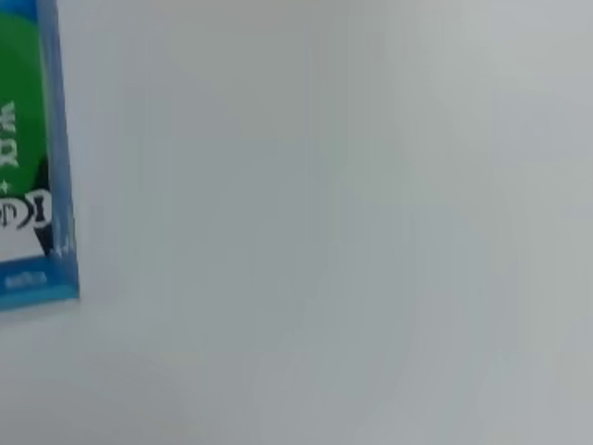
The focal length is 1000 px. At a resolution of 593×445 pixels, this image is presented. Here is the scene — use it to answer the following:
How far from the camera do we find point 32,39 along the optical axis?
1.324 ft

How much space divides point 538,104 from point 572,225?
0.197 ft

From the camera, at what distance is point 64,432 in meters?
0.357

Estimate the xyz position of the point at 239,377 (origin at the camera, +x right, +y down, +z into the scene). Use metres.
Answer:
(-0.020, 0.055, 0.361)

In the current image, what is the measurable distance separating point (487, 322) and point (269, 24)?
0.171 meters

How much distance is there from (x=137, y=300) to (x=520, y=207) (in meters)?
0.150

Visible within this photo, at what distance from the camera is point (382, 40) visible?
0.437m

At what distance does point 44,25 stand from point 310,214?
0.135 metres

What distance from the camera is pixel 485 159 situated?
0.400m

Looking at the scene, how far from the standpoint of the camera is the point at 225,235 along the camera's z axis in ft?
1.286

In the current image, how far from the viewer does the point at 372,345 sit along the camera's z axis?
1.188 feet

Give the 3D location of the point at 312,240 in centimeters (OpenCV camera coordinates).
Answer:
(0.6, 0.7, 38.7)

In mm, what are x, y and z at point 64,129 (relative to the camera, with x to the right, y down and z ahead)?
(-93, -38, 418)

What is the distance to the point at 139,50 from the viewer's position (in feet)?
1.460

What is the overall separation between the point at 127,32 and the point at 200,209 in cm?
10.1

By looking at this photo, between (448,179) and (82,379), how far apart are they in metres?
0.157

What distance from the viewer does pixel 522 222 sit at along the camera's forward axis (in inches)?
15.06

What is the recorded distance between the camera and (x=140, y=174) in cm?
41.1
